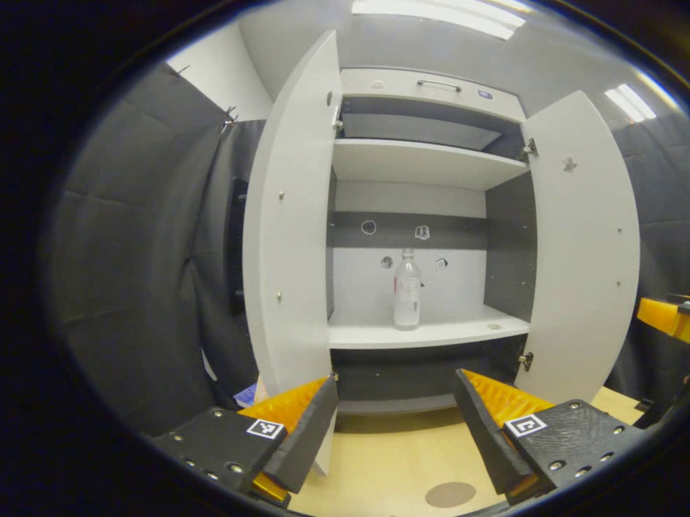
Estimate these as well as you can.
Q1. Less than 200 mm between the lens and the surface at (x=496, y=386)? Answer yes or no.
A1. yes

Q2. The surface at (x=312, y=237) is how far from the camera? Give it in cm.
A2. 32.2 cm

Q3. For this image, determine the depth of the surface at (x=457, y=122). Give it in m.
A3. 0.493 m

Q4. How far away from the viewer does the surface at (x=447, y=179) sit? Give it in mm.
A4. 616 mm

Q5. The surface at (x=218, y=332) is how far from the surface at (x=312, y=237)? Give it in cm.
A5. 86.1 cm

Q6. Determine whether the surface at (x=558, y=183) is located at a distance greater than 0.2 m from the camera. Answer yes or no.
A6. yes

